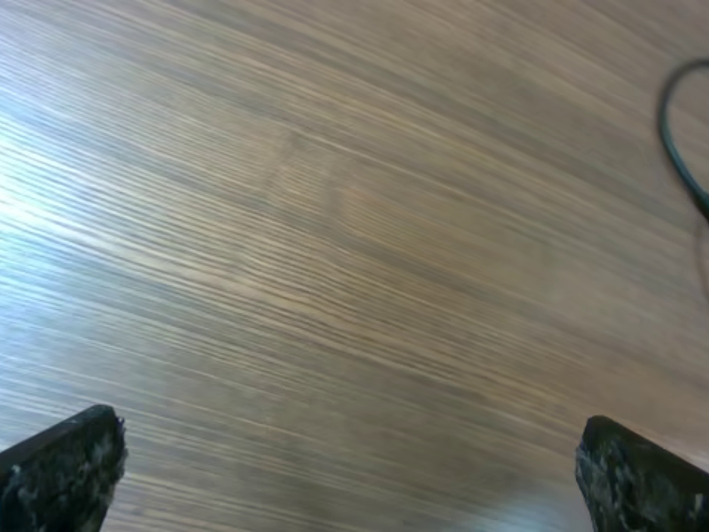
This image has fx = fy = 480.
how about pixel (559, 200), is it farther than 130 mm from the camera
yep
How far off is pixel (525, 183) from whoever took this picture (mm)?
297 mm
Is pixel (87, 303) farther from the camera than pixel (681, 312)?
nope
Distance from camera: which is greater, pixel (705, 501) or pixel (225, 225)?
pixel (225, 225)
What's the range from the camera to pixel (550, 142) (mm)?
309 mm
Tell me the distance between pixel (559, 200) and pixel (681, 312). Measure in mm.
113 mm
